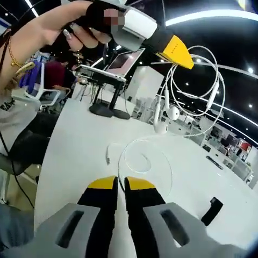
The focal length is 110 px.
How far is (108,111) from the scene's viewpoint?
44.7 centimetres

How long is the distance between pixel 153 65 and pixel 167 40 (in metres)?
5.428

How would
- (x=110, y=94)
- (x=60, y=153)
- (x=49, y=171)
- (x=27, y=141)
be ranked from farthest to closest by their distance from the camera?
(x=110, y=94), (x=27, y=141), (x=60, y=153), (x=49, y=171)

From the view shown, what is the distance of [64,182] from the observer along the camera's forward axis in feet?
0.314

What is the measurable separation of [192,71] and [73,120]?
4.483 m

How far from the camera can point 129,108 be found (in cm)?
230.3

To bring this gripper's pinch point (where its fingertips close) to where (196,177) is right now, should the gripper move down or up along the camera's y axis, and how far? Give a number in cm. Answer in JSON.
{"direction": "down", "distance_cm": 8.0}

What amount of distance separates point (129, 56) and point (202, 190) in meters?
0.796

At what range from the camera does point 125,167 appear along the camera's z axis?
18.3 cm

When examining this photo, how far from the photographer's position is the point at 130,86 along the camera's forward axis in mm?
4981

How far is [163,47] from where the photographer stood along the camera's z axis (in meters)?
0.091

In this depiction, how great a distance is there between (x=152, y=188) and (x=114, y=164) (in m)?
0.102

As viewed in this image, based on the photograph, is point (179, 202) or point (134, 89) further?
point (134, 89)

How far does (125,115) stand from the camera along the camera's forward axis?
0.558 meters

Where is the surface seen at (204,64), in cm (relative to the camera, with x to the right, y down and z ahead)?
(219.7, -181.2, 229.5)

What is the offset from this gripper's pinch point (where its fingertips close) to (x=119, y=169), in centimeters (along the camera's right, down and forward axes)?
(-1.7, 0.9, 4.0)

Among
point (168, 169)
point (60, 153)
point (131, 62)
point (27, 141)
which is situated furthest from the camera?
point (131, 62)

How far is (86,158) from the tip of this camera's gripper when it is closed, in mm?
70

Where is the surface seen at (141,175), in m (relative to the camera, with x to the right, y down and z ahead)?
(0.021, 0.078, 0.178)

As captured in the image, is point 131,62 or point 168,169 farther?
point 131,62

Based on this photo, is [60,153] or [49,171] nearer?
[49,171]

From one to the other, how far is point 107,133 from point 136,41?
228 mm

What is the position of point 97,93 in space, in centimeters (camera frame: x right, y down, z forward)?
(-47.1, -52.6, 158.9)

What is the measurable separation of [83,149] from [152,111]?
3.801 meters

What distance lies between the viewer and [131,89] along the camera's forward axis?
193.85 inches

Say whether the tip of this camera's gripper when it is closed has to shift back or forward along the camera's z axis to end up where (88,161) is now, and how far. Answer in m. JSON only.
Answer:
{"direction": "forward", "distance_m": 0.022}

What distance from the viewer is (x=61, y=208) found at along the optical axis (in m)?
0.067
